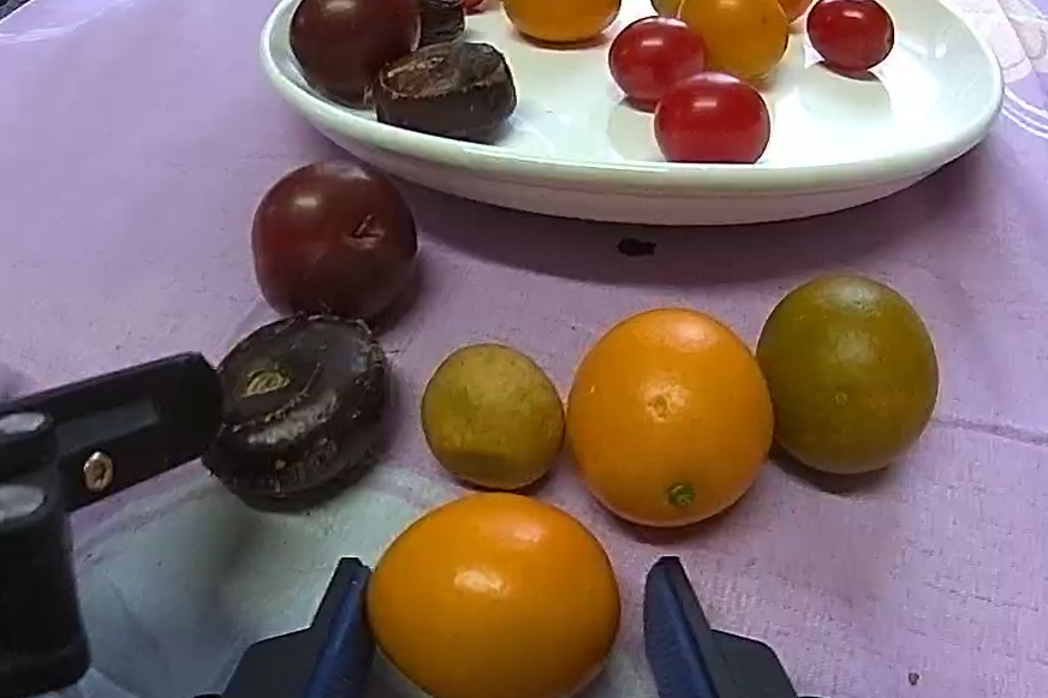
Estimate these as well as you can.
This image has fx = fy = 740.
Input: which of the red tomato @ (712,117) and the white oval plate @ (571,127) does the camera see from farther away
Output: the white oval plate
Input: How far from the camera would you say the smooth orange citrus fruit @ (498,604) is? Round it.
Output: around 10 centimeters
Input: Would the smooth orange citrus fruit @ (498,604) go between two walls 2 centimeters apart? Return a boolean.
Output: false
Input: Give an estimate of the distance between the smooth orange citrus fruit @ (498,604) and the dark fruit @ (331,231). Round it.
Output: around 9 centimeters
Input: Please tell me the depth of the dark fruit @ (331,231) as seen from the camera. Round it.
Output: around 15 centimeters
